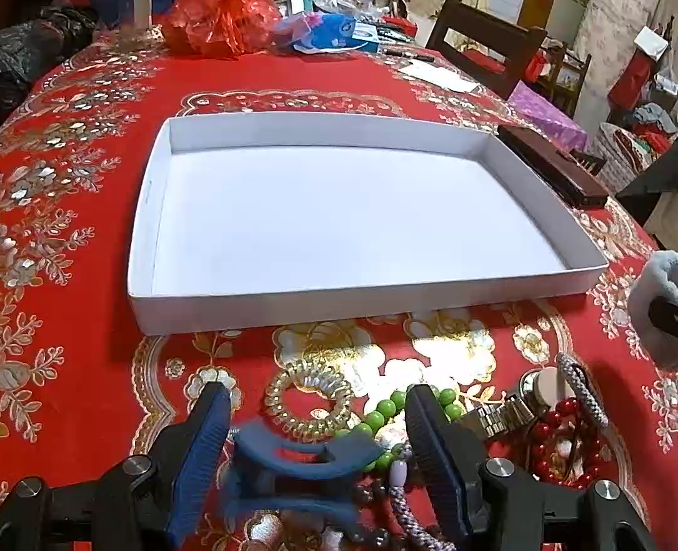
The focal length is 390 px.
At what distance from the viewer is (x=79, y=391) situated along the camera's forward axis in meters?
0.156

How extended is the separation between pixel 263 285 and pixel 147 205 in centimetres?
9.4

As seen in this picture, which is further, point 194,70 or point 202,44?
point 202,44

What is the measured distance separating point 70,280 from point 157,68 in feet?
1.494

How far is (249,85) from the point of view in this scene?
461mm

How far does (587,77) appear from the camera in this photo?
2.613 metres

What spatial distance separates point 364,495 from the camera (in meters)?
0.148

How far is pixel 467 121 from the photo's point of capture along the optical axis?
0.500 meters

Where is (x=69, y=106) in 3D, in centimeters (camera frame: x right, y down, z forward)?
(-35.1, -23.4, 38.4)

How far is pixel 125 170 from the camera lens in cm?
28.9

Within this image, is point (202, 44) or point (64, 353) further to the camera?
point (202, 44)

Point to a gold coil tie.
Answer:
[309,396]

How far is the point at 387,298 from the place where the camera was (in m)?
0.208

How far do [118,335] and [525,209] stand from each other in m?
0.360

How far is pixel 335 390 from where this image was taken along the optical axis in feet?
0.608

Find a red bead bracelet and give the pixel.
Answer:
[565, 443]

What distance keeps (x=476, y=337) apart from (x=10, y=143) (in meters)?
0.516

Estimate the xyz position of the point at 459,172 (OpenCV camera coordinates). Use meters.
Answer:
(0.123, -0.105, 0.369)

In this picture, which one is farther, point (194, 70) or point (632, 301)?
point (194, 70)

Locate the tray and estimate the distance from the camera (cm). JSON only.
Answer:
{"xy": [147, 243], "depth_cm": 20.9}
